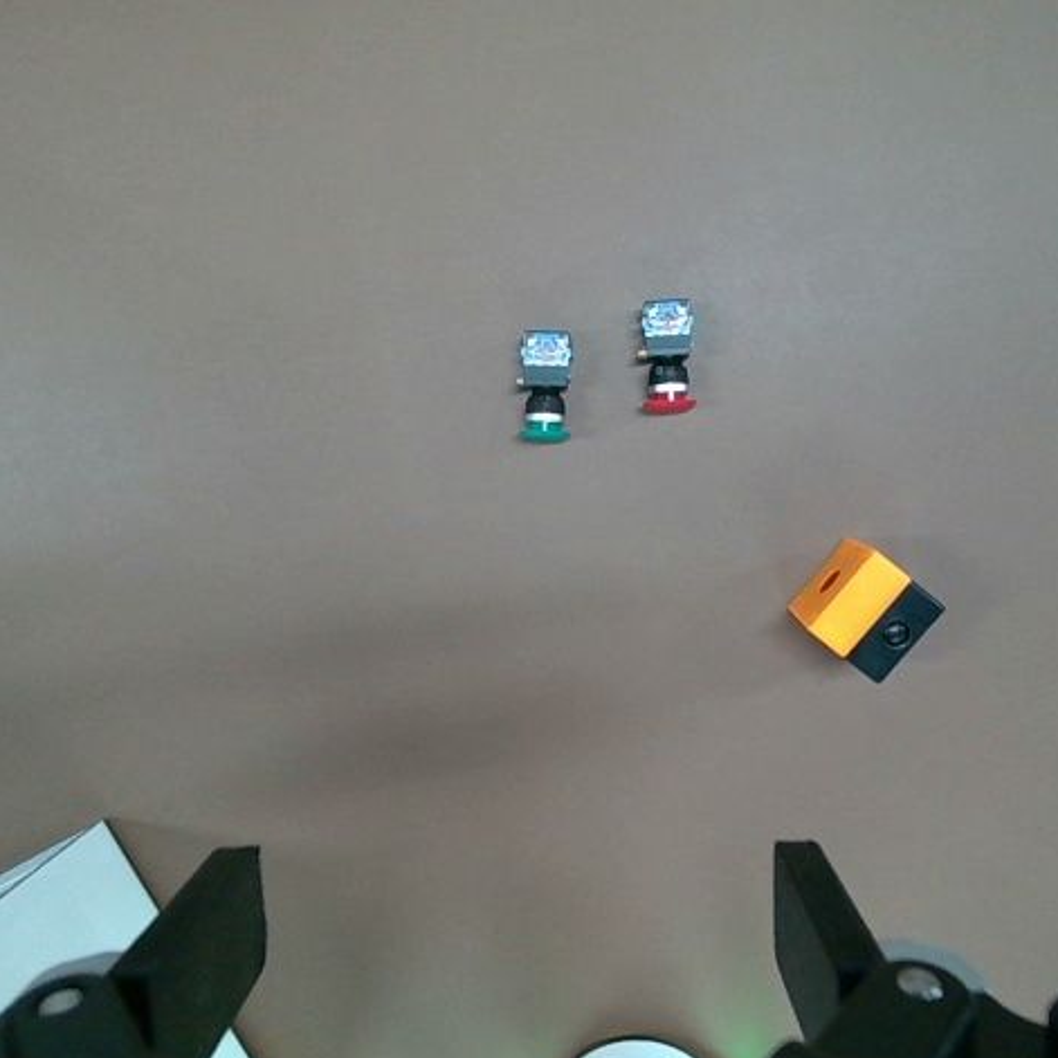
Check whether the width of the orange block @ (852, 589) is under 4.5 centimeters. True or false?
false

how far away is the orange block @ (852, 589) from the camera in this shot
23.4 inches

